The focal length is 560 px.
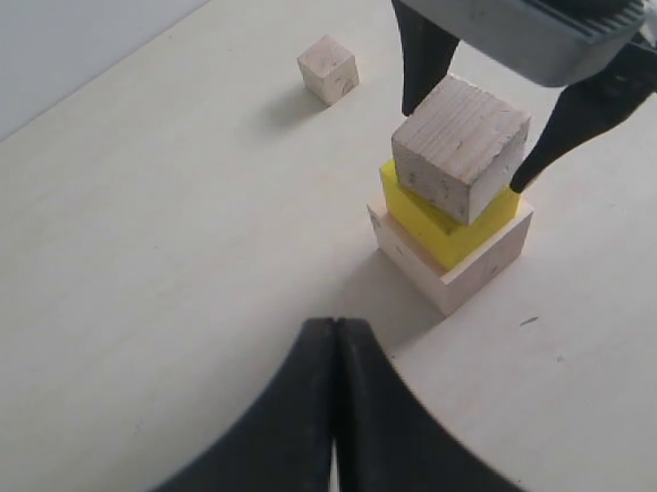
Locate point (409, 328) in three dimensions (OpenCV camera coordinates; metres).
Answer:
(0.062, 0.063, 0.435)

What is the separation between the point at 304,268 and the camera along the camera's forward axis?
1.553 ft

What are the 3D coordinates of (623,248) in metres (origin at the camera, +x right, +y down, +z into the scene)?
(0.224, 0.002, 0.426)

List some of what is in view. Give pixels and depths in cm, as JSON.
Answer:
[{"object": "small wooden cube", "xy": [328, 69], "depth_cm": 50.1}]

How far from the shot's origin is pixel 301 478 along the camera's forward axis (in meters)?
0.065

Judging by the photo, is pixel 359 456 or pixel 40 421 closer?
pixel 359 456

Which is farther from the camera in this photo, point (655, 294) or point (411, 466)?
point (655, 294)

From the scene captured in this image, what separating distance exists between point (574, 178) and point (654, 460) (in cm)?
21.2

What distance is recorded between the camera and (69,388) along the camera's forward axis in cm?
47.3

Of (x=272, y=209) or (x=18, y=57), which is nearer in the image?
(x=272, y=209)

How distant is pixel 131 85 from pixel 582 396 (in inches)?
20.49

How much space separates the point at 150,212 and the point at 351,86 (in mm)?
226

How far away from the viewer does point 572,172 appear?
458 millimetres

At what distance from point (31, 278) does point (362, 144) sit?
1.079ft

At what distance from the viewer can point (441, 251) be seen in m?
0.338

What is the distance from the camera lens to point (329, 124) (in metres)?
0.528

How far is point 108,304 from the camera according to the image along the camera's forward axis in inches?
19.58

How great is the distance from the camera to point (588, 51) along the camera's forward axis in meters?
0.168
